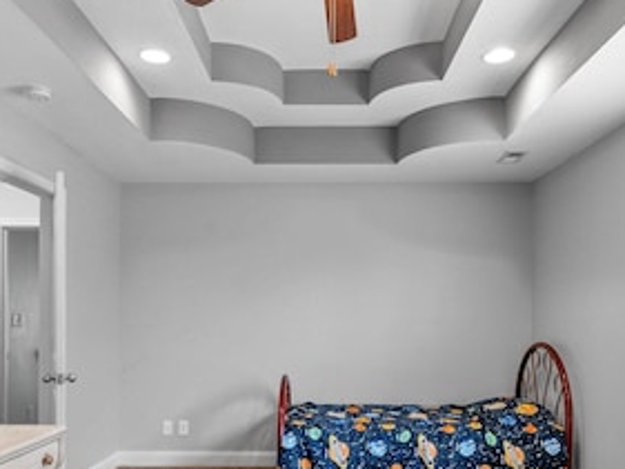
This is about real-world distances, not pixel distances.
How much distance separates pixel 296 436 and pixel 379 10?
252 centimetres

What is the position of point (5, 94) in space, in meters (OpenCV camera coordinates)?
(-1.54, -0.67, 3.10)

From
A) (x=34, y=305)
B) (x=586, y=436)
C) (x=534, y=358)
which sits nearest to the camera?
(x=586, y=436)

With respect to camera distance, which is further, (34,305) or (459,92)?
(34,305)

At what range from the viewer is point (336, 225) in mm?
4896

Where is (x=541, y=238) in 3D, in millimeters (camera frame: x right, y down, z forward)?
(1798, 66, 4623)

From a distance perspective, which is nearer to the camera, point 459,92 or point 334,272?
point 459,92

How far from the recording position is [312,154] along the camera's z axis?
4447 millimetres

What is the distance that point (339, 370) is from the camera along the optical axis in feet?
15.5

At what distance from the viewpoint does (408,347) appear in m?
4.75

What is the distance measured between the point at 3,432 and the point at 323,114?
271 cm

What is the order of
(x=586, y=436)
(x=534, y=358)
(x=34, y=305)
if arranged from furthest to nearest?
(x=34, y=305) → (x=534, y=358) → (x=586, y=436)

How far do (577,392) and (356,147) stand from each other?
230 cm

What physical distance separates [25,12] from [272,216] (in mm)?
2762

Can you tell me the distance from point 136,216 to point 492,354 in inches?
124

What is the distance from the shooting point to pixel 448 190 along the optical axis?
16.1 ft

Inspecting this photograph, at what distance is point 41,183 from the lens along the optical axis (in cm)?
355

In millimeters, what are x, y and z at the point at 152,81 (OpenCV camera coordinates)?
(-926, -856, 3591)

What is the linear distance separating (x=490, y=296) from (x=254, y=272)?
1.95 m

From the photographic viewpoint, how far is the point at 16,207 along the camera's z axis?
17.9ft

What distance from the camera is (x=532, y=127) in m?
3.53

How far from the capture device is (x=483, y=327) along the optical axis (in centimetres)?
474

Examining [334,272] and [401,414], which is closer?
[401,414]
